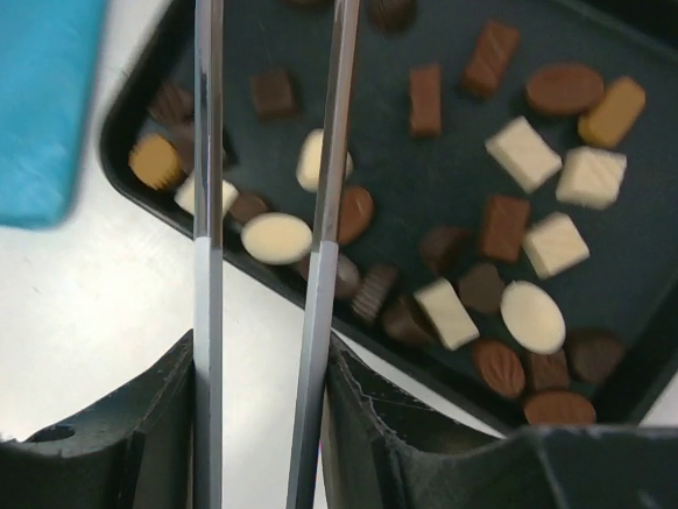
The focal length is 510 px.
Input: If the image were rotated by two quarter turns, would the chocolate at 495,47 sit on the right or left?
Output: left
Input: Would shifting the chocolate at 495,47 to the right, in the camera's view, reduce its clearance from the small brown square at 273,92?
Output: no
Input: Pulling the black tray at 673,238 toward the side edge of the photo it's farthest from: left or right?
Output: left
